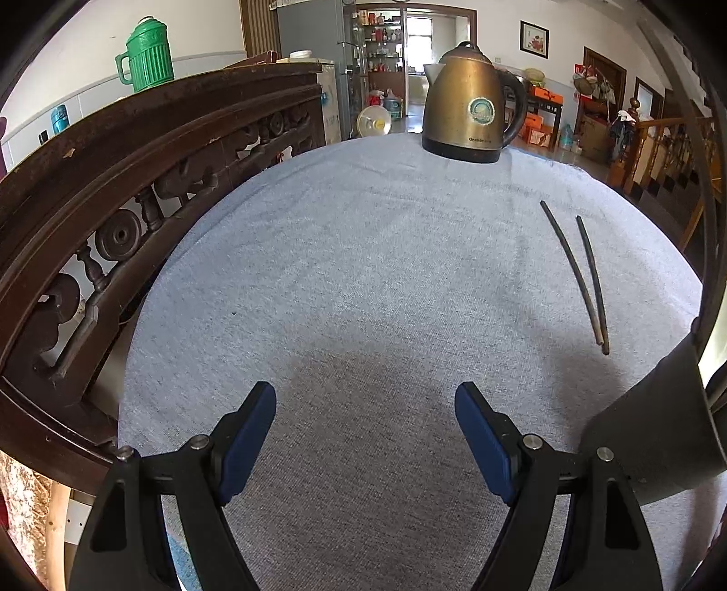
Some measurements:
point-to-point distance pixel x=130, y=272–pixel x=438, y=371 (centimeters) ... 32.7
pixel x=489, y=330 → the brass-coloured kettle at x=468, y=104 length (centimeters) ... 39.5
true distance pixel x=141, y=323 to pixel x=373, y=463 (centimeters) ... 23.4
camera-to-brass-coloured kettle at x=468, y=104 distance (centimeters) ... 34.0
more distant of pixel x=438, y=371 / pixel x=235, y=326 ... pixel x=235, y=326
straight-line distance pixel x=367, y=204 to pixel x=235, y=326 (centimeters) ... 20.0
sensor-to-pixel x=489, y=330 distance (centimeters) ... 18.3
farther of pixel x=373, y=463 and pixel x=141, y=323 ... pixel x=141, y=323
